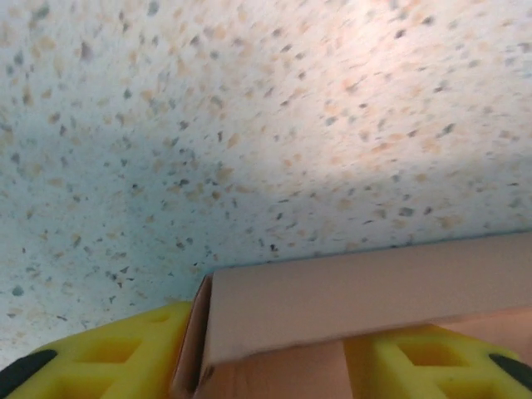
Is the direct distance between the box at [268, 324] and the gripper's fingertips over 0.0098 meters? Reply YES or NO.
YES

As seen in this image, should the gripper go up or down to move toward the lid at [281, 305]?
up

